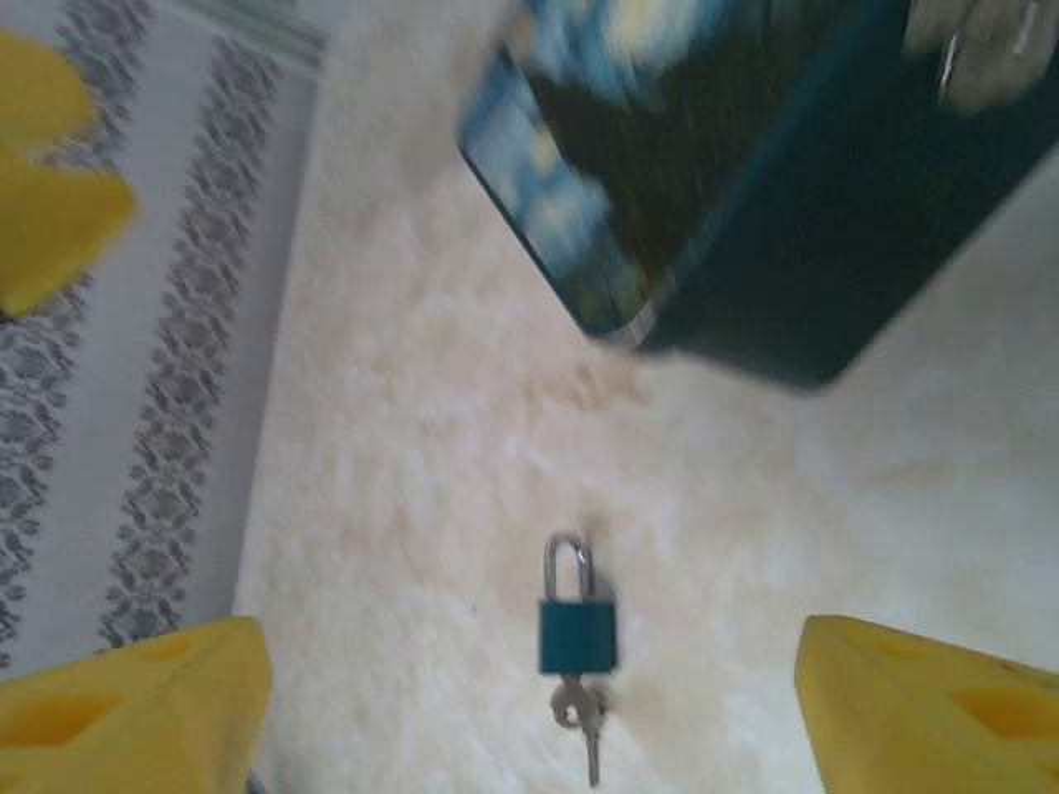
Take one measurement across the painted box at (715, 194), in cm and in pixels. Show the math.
True size ≈ 12.6 cm
Opposite edges: (488, 194), (1008, 194)
Apparent size = 1008 - 488 = 520 px
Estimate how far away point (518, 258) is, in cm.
31.3
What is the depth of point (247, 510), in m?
0.70
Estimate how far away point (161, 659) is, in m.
0.08
